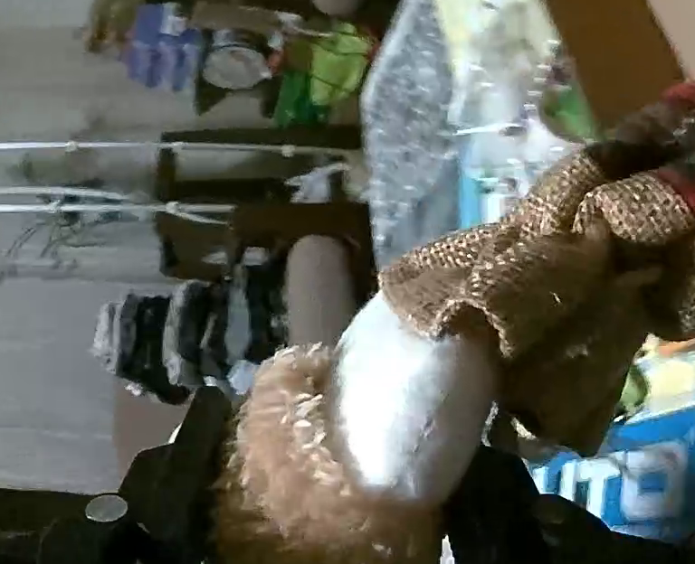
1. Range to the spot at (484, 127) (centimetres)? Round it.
roughly 40 centimetres
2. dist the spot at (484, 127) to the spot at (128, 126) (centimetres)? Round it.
roughly 199 centimetres
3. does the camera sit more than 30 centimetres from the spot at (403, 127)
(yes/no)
yes
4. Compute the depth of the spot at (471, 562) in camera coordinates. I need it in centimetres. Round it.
roughly 8 centimetres
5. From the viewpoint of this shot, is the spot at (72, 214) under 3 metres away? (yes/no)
yes
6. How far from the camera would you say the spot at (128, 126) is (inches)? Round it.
roughly 81 inches
